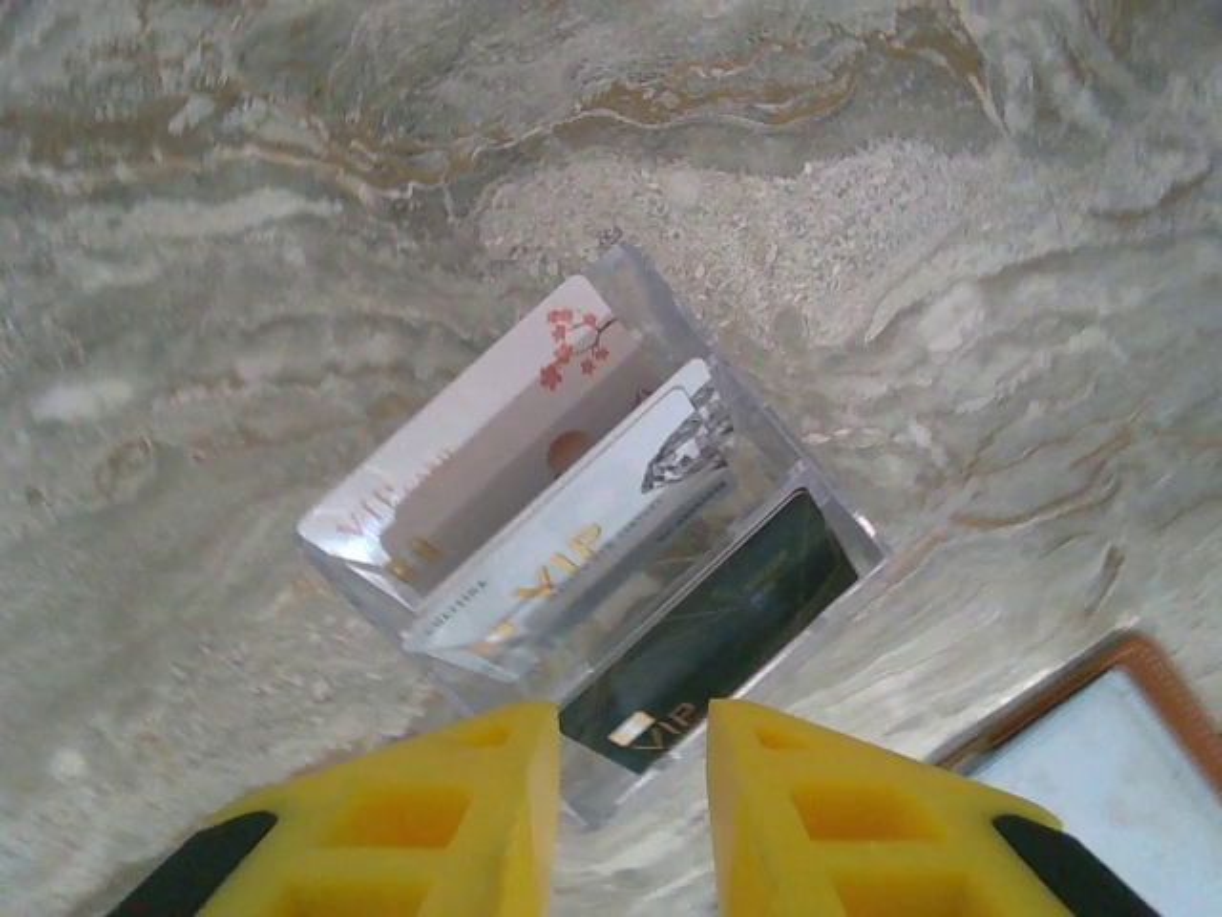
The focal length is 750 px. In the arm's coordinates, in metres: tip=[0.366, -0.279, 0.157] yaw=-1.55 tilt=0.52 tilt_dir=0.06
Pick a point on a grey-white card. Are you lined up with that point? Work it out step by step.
Grey-white card: at (592, 507)
Spot straight below the gripper: (640, 630)
Gap right in the picture ≈ -0.010 m
Gap up in the picture ≈ 0.031 m
Picture right, in the arm's axes = (cos(yaw), sin(yaw)) = (cos(-1.55), sin(-1.55)) = (0.021, -1.000)
Picture up, in the arm's axes = (-sin(yaw), cos(yaw)) = (1.000, 0.021)
Move = gap right · picture right + gap up · picture up = -0.010 · (0.021, -1.000) + 0.031 · (1.000, 0.021) = (0.031, 0.011) m
Target = tip + move = (0.366, -0.279) + (0.031, 0.011) = (0.397, -0.268) m
Length of the move = √(0.031² + 0.011²) = 0.033 m
Lined up (within 0.02 m)? 0.033 ≥ 0.02, so no
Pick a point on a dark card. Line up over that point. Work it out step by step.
Dark card: at (716, 621)
Spot straight below the gripper: (640, 630)
Gap right in the picture ≈ 0.020 m
Gap up in the picture ≈ 0.002 m
Picture right, in the arm's axes = (cos(yaw), sin(yaw)) = (cos(-1.55), sin(-1.55)) = (0.021, -1.000)
Picture up, in the arm's axes = (-sin(yaw), cos(yaw)) = (1.000, 0.021)
Move = gap right · picture right + gap up · picture up = 0.020 · (0.021, -1.000) + 0.002 · (1.000, 0.021) = (0.002, -0.020) m
Target = tip + move = (0.366, -0.279) + (0.002, -0.020) = (0.368, -0.299) m
Length of the move = √(0.002² + (-0.020)²) = 0.02010 m
Lined up to begin with (within 0.02 m)? 0.02010 ≥ 0.02, so no
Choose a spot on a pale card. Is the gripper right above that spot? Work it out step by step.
Pale card: at (501, 444)
Spot straight below the gripper: (640, 630)
Gap right in the picture ≈ -0.032 m
Gap up in the picture ≈ 0.046 m
Picture right, in the arm's axes = (cos(yaw), sin(yaw)) = (cos(-1.55), sin(-1.55)) = (0.021, -1.000)
Picture up, in the arm's axes = (-sin(yaw), cos(yaw)) = (1.000, 0.021)
Move = gap right · picture right + gap up · picture up = -0.032 · (0.021, -1.000) + 0.046 · (1.000, 0.021) = (0.045, 0.033) m
Target = tip + move = (0.366, -0.279) + (0.045, 0.033) = (0.411, -0.246) m
Length of the move = √(0.045² + 0.033²) = 0.056 m
Lined up (within 0.02 m)? 0.056 ≥ 0.02, so no
